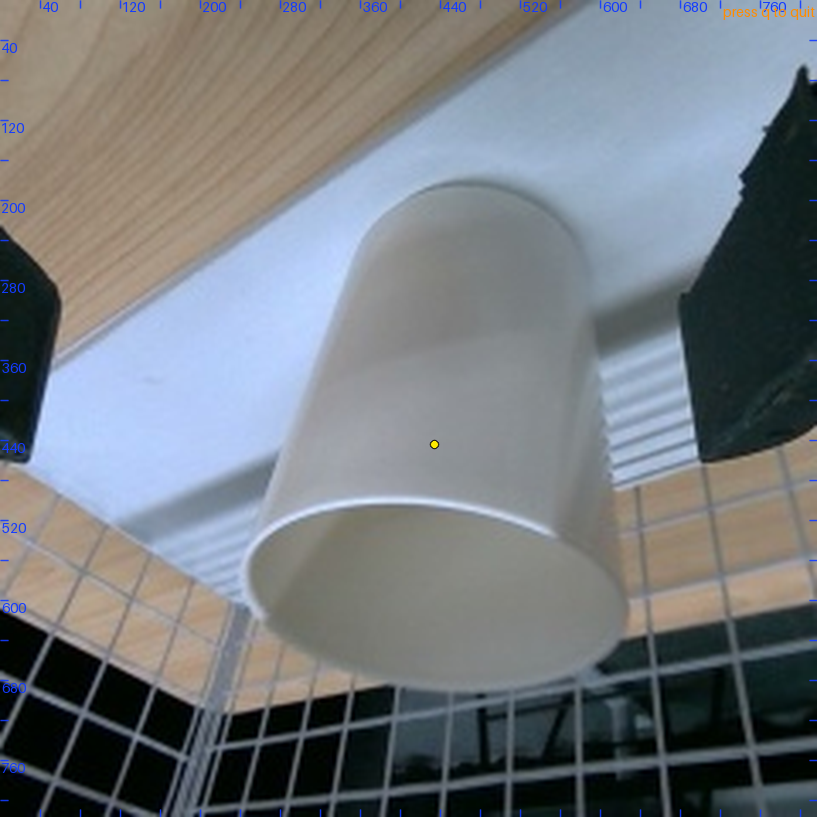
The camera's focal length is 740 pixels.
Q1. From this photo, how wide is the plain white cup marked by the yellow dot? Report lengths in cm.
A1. 6.3

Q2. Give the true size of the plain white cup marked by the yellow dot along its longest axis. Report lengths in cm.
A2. 11.4

